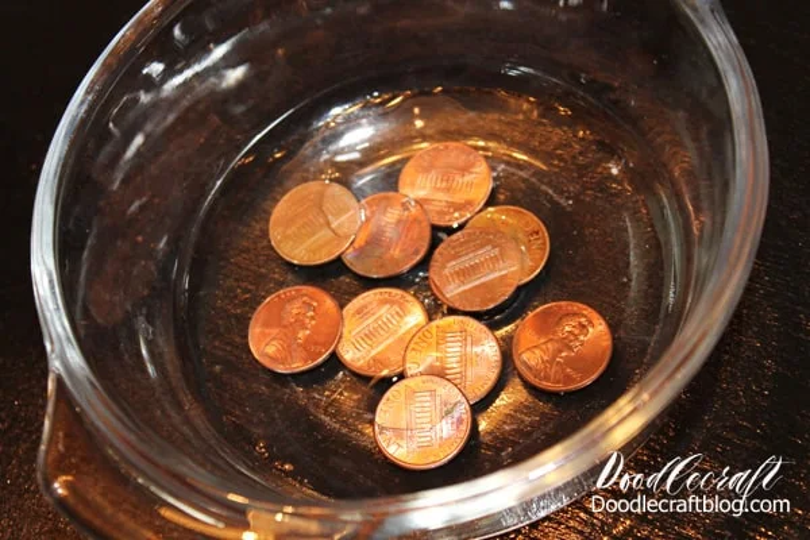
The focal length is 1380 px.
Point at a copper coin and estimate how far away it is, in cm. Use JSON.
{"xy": [423, 423], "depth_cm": 26.6}
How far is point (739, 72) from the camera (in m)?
0.257
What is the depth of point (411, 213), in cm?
29.5
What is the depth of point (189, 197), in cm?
31.4
